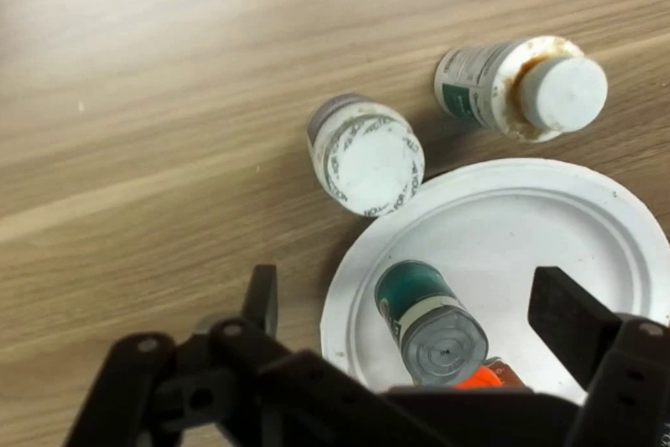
The white bottle near 525,86 is roughly 40 mm across.
The distance from the camera to the can near 439,335 comes out to 237 mm.
The maximum extent of the can near 439,335 is roughly 75 mm.
